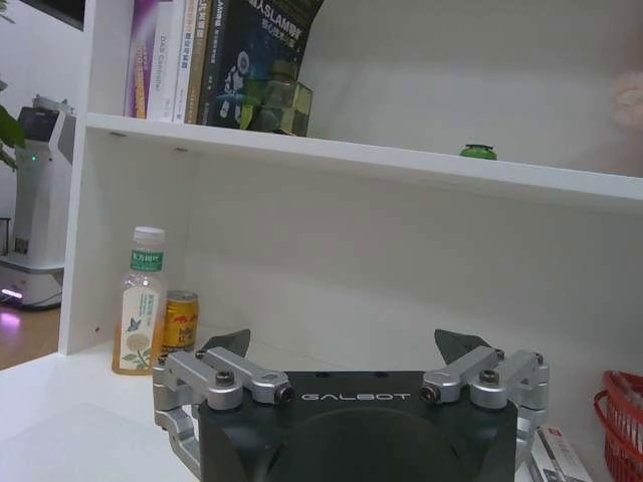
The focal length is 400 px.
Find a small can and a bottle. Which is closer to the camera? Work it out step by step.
Small can: at (182, 313), depth ≈ 61.0 cm
Bottle: at (139, 328), depth ≈ 53.1 cm
Depths: 53.1 < 61.0
Answer: bottle
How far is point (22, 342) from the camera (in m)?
2.062
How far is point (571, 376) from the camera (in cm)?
56.5
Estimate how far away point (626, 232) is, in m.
0.532
